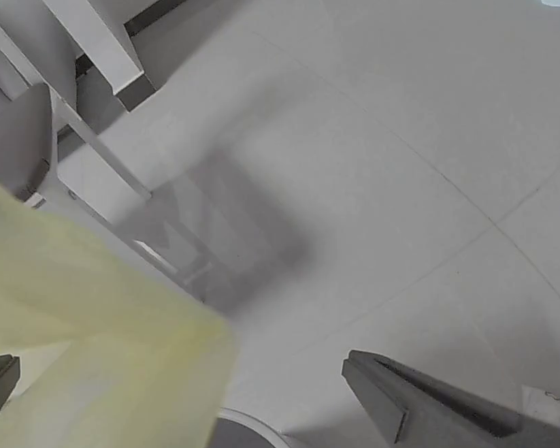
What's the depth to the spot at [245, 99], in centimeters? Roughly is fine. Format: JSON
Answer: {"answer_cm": 98}
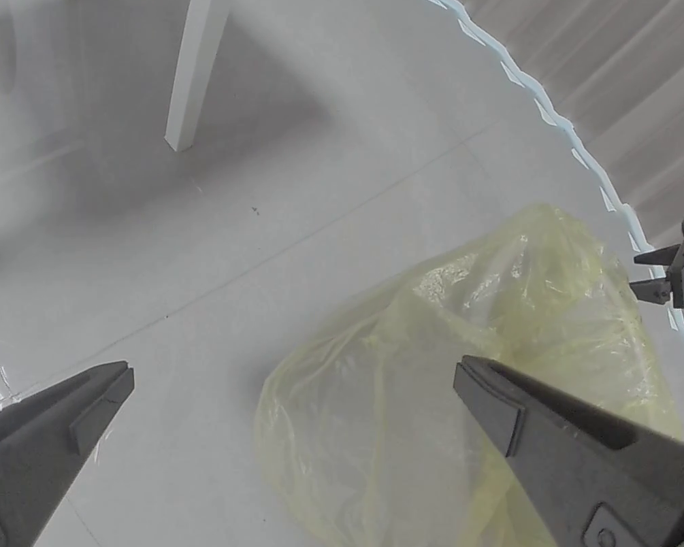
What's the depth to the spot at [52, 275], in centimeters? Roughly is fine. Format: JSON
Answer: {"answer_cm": 26}
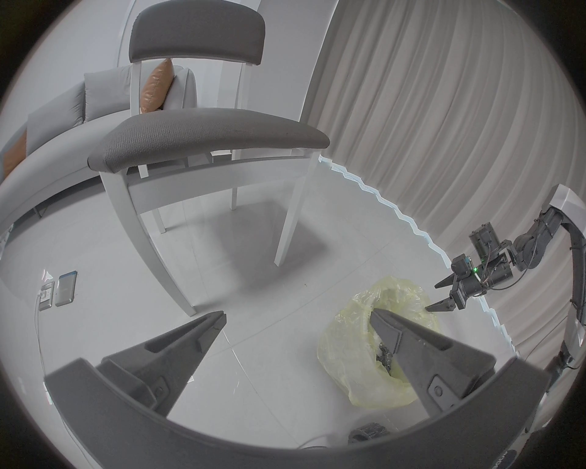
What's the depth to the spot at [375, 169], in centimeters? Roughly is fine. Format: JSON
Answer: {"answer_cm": 129}
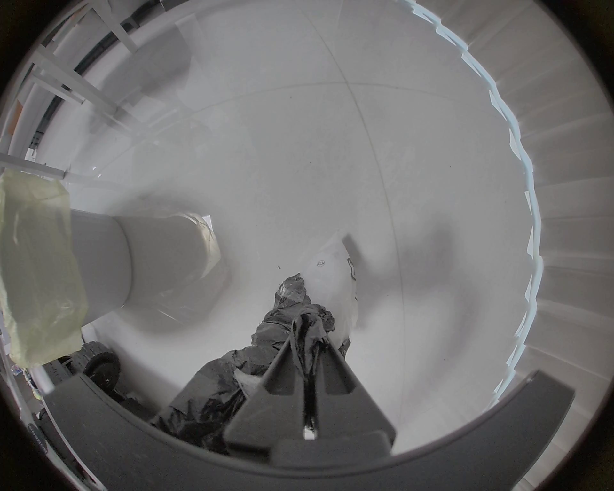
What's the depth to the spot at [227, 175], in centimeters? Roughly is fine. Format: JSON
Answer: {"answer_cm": 21}
